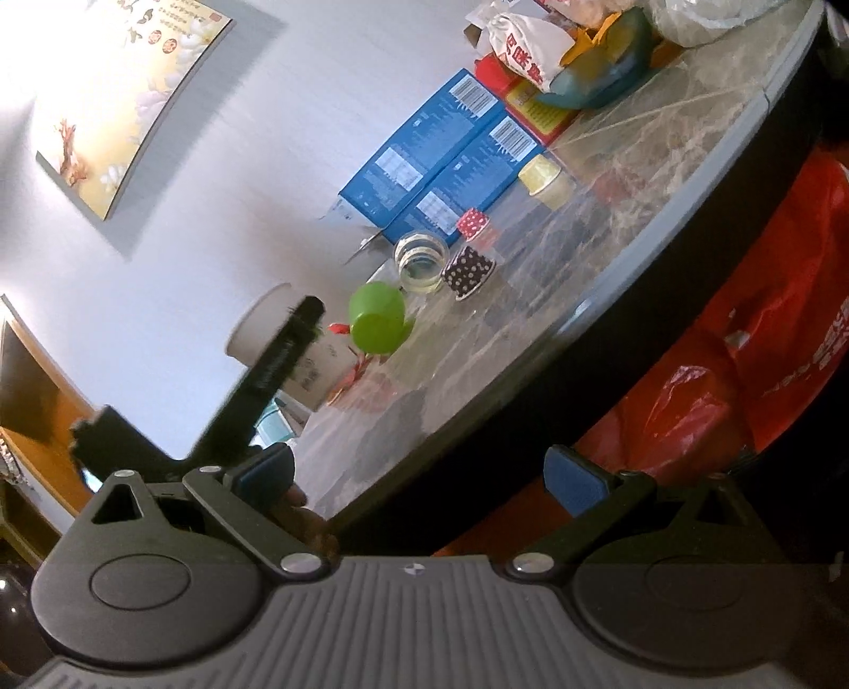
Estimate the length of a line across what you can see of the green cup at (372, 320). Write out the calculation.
True span ≈ 6.8 cm
Edges: (350, 331), (404, 306)
Span in the image = √((404 − 350)² + (331 − 306)²) = 60 px
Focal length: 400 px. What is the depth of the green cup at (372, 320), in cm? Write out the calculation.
Depth = focal length × true span ÷ span in the image = 400 × 6.8 ÷ 60 = 45.3 cm
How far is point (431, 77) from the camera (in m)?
0.734
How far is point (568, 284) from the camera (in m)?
0.189
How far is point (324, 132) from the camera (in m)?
0.784
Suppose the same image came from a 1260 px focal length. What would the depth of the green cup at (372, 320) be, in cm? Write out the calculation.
Depth = focal length × true span ÷ span in the image = 1260 × 6.8 ÷ 60 = 142.8 cm
